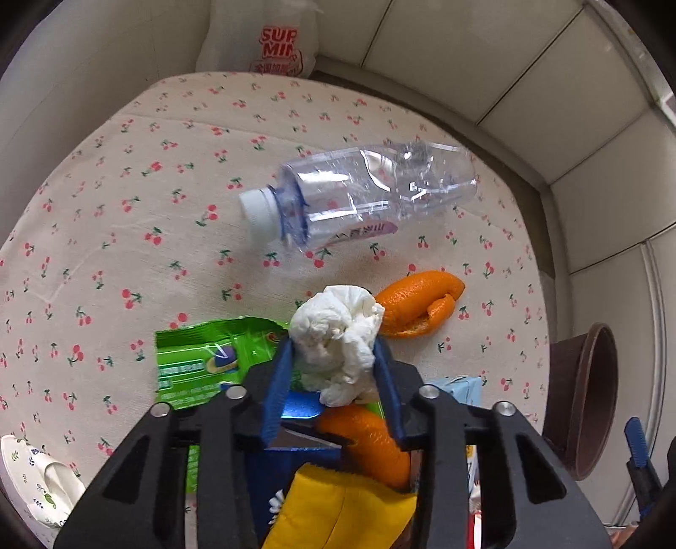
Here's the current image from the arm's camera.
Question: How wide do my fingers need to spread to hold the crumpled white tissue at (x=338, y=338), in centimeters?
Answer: Roughly 3.5cm.

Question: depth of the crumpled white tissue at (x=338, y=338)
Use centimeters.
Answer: Roughly 10.9cm.

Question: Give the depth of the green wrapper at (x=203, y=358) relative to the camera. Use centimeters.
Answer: Roughly 12.6cm.

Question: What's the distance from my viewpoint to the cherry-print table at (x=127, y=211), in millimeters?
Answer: Roughly 144mm.

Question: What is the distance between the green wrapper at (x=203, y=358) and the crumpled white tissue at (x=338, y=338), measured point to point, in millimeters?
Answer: Roughly 77mm.

